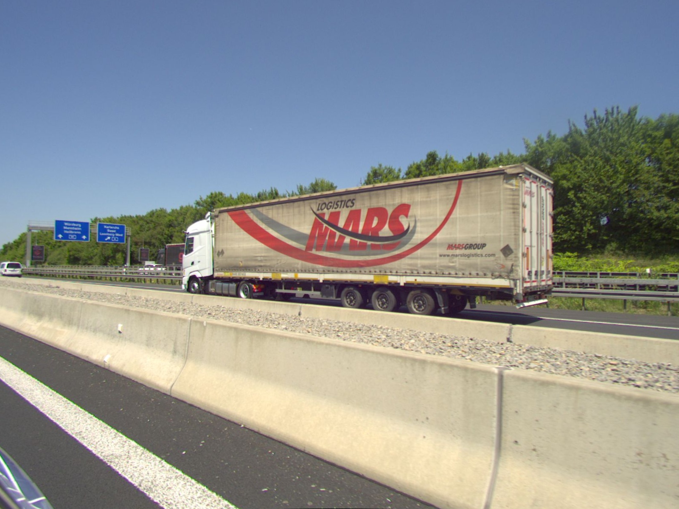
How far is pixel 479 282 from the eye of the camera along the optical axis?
11.1 m

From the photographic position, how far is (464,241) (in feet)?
37.4

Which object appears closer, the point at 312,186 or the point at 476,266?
the point at 476,266

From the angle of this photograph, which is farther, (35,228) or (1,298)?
(35,228)

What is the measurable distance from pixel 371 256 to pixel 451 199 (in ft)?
10.2

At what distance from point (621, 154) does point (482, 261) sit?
1266 inches

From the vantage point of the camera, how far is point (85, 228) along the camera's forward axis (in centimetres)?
7706

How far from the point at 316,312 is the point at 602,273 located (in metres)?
8.40

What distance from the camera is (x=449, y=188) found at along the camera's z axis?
11.7m

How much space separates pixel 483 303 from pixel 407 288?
7.59 feet

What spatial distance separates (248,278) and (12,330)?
923 cm

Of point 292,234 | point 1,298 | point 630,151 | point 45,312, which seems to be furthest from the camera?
point 630,151

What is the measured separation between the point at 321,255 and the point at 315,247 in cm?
39

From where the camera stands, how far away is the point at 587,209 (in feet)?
31.1

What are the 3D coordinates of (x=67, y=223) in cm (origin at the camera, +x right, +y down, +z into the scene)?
(-4818, -539, 7496)

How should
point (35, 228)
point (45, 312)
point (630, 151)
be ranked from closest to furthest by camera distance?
point (45, 312) < point (630, 151) < point (35, 228)

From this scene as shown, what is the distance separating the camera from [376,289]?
524 inches

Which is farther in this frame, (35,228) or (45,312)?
(35,228)

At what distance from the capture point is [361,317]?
42.9ft

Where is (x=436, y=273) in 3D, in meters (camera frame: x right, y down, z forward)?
(2.73, 0.53, 11.88)

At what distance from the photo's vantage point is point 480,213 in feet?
36.6

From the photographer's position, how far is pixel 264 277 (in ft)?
55.2

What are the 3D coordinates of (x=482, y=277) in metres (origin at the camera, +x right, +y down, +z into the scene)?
(3.71, 0.57, 11.03)
